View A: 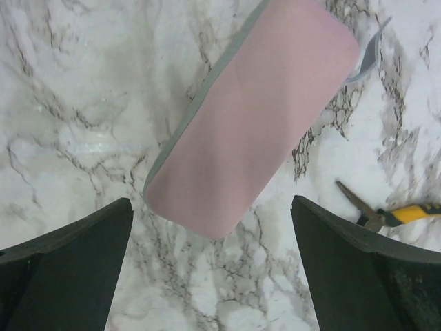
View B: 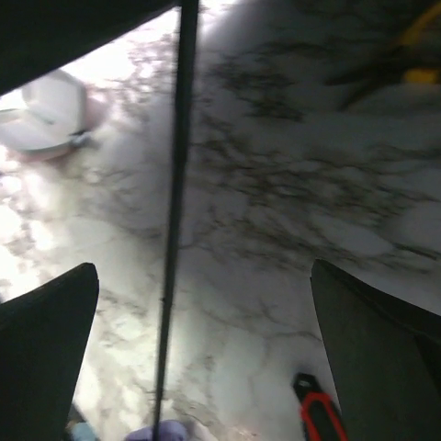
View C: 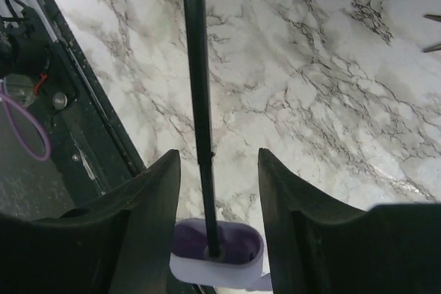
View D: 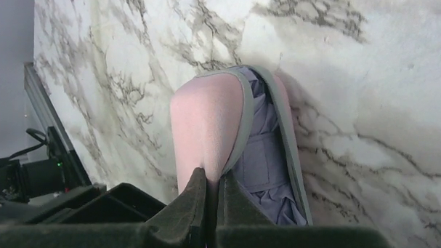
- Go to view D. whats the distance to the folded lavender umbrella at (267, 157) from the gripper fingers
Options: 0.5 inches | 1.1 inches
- 1.1 inches
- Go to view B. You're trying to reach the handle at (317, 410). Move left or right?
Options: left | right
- right
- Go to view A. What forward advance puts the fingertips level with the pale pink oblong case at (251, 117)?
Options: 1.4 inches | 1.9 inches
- 1.9 inches
